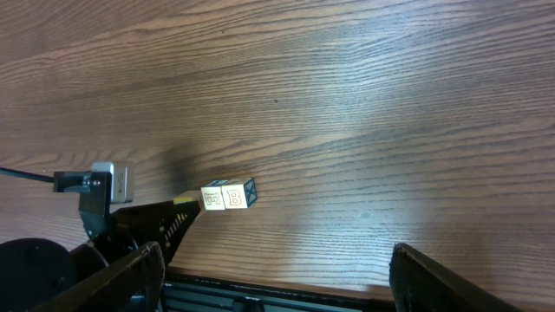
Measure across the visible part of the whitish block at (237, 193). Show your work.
Real size ~ 3.9 cm
Opposite edges: (223, 196), (255, 191)
Size in the image = sqrt((255 - 223)**2 + (196 - 191)**2) = 32 px
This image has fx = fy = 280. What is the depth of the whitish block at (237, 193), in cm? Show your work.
Depth = focal length * real size / size in the image = 280 * 3.9 / 32 = 34.1 cm
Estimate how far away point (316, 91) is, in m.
0.305
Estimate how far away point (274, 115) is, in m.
0.328
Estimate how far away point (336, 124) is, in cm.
30.5
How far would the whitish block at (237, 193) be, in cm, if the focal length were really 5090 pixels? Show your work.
Depth = focal length * real size / size in the image = 5090 * 3.9 / 32 = 620.3 cm
